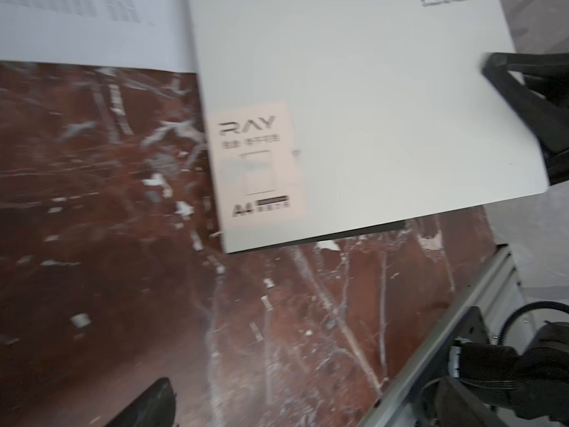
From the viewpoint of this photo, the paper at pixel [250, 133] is 19 centimetres away.
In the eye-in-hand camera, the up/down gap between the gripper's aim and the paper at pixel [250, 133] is 6 centimetres up.
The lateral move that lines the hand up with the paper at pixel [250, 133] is 4 centimetres left.
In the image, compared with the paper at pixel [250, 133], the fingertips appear lower.
